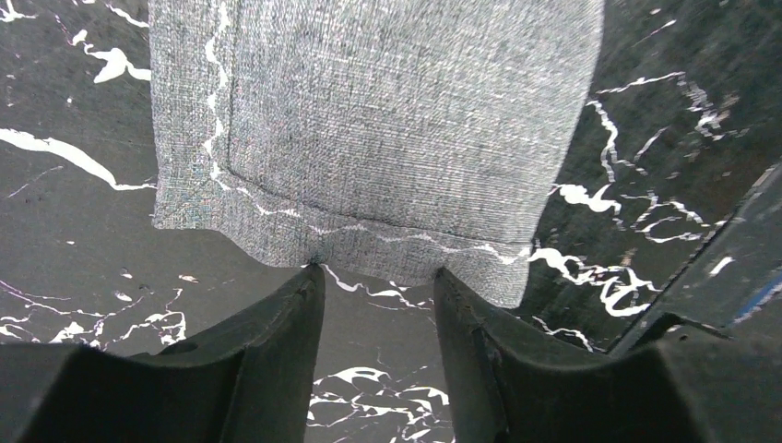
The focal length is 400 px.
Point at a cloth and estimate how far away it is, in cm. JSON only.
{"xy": [365, 119], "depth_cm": 11.6}
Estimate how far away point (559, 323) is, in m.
0.22
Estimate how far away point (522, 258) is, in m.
0.14
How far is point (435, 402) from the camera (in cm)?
23.5
